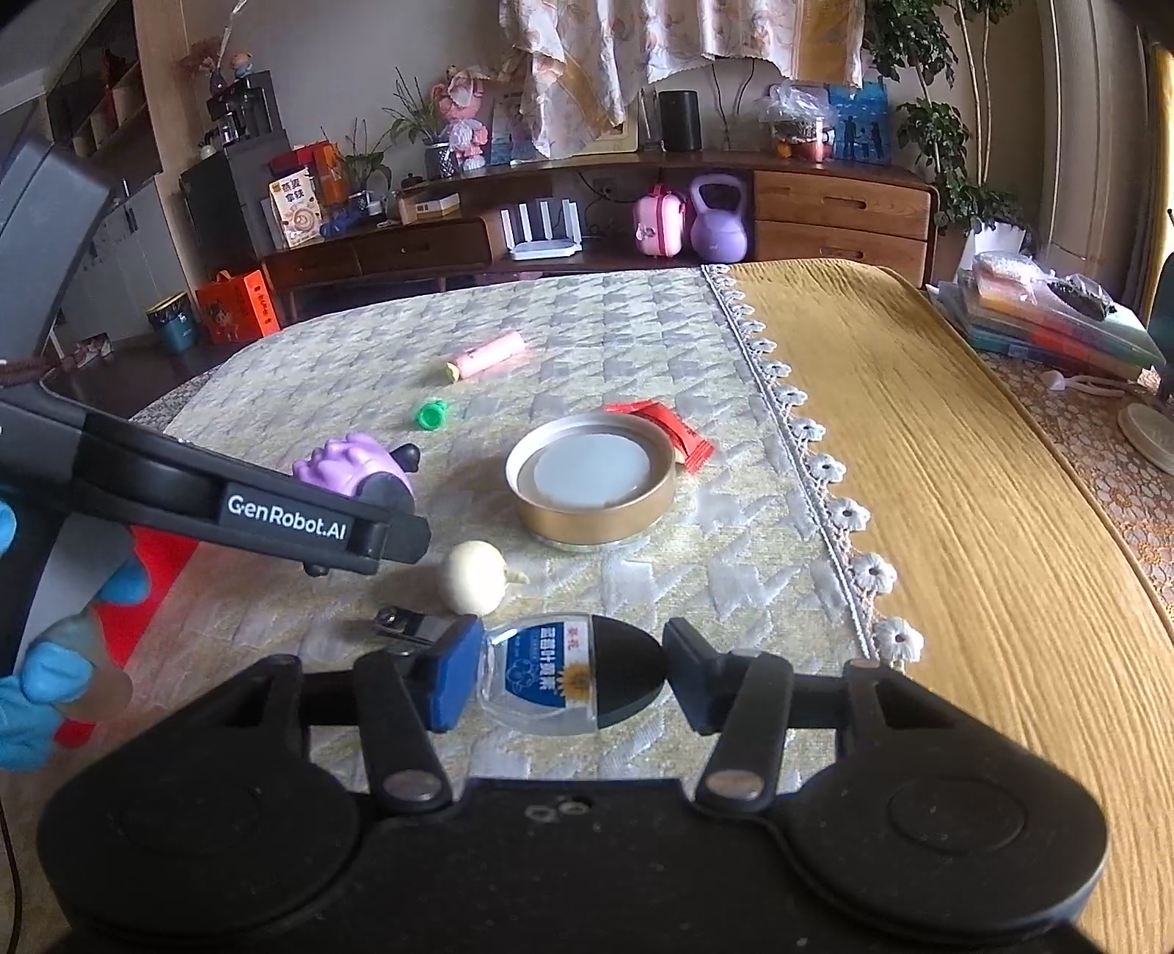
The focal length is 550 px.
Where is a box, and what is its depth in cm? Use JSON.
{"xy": [238, 306], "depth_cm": 195.0}
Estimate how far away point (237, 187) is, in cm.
170.0
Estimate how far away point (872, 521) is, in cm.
22.4
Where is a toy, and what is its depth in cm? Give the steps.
Position in the image: (475, 574)
Opposite edges: (448, 607), (501, 554)
Size in pixels = sqrt((501 - 448)^2 + (607 - 554)^2) = 75 px
Real size ≈ 3.0 cm
Depth = focal length * real size / size in pixels = 550 * 3.0 / 75 = 22.0 cm
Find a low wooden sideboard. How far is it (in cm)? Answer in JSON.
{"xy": [825, 210], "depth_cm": 119.6}
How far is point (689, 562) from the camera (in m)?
0.222
